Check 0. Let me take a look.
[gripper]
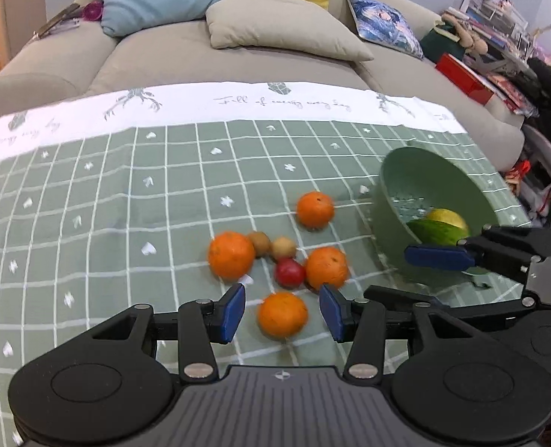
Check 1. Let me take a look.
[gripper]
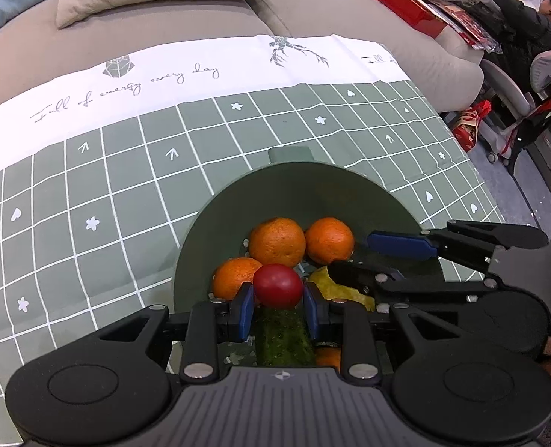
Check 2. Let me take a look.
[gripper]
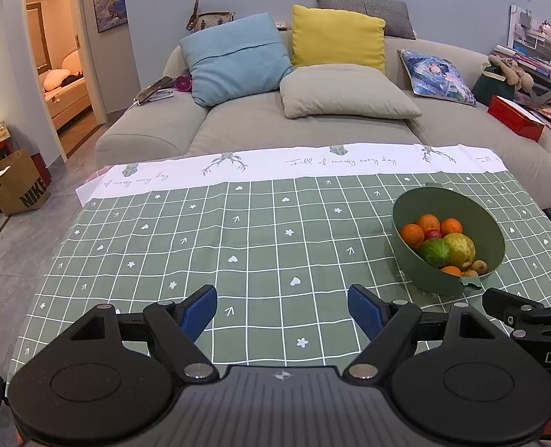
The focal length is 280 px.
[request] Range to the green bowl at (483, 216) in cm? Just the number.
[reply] 37.9
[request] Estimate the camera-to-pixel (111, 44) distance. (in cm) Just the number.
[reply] 192.7
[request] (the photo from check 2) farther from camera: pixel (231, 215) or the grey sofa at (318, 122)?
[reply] grey sofa at (318, 122)
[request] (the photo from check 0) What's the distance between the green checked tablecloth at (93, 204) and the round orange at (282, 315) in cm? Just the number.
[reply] 25.8
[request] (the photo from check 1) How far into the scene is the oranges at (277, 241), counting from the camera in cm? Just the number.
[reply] 21.4
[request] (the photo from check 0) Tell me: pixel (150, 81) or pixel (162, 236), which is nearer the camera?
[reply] pixel (162, 236)
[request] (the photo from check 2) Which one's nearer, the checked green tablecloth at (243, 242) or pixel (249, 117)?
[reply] checked green tablecloth at (243, 242)
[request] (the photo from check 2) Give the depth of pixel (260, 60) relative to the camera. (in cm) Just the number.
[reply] 102.4
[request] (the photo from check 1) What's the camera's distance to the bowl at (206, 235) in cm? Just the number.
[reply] 17.7
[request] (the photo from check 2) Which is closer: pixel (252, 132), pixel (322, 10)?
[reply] pixel (252, 132)
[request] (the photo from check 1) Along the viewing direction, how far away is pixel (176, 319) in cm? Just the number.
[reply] 9.7
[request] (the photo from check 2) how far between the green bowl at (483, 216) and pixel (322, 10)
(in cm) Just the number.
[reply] 116.5
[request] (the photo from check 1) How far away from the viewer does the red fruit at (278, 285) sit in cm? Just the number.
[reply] 14.8
